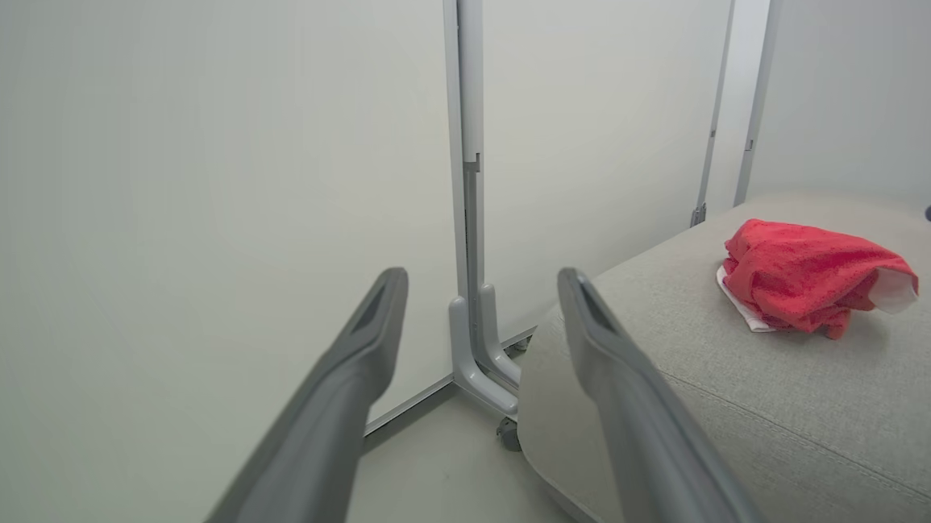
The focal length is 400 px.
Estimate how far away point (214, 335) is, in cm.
47.7
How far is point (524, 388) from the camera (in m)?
0.54
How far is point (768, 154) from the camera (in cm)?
142.5
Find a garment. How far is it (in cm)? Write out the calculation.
Pixel: (811, 273)
Endpoints: (810, 331), (827, 230)
Apparent span = sqrt((827 - 810)^2 + (331 - 230)^2) = 102 px
Actual span: about 10.1 cm
Distance from the camera = focal length * actual span / apparent span = 400 * 10.1 / 102 = 39.6 cm
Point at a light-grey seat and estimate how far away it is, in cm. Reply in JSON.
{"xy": [854, 422], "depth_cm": 30.0}
